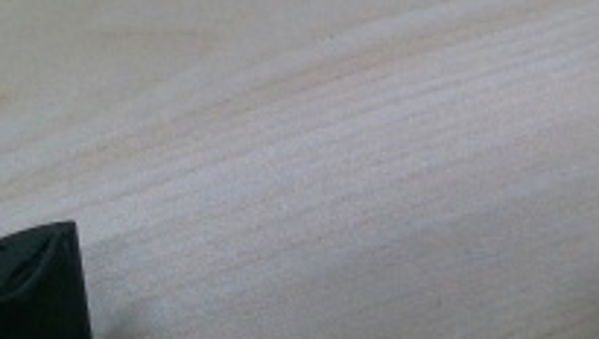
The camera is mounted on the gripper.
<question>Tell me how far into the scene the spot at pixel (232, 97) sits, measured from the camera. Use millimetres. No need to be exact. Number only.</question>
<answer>124</answer>
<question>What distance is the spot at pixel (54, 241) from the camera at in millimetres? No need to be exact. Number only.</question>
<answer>81</answer>
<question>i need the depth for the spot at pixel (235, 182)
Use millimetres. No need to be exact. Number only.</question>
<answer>114</answer>
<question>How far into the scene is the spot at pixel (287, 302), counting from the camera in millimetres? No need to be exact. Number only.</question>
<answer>102</answer>
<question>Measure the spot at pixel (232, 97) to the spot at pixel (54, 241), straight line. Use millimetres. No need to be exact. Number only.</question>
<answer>52</answer>
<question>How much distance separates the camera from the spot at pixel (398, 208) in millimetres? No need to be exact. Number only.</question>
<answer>110</answer>
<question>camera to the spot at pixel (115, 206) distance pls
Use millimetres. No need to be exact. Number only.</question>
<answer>113</answer>
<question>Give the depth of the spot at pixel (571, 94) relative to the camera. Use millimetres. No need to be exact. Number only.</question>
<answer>120</answer>
